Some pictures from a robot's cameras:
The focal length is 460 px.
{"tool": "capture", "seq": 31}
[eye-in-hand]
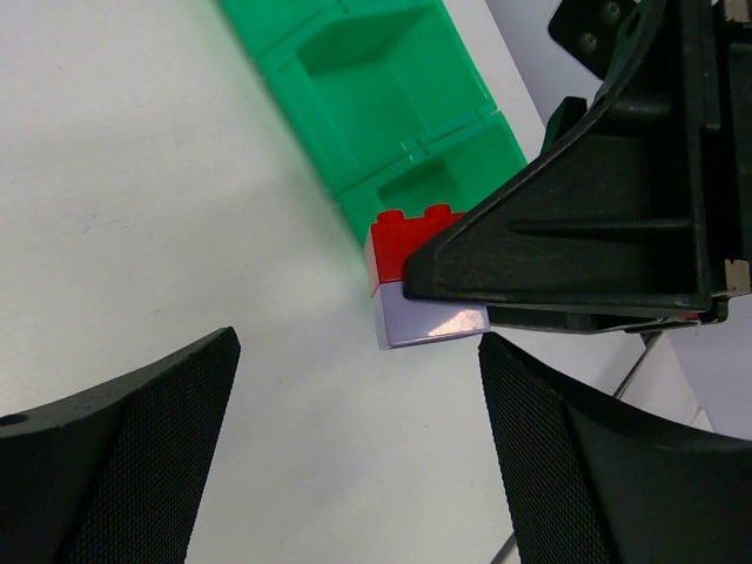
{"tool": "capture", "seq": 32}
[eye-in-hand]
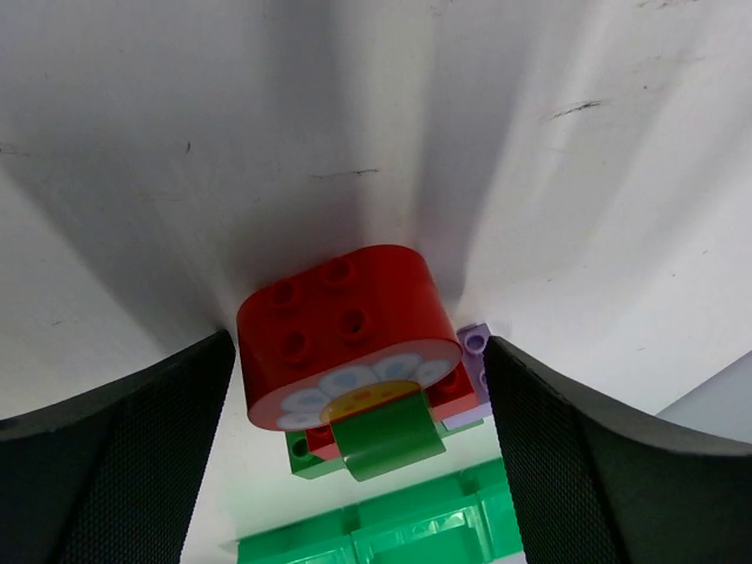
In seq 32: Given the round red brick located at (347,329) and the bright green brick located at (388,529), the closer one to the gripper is the round red brick.
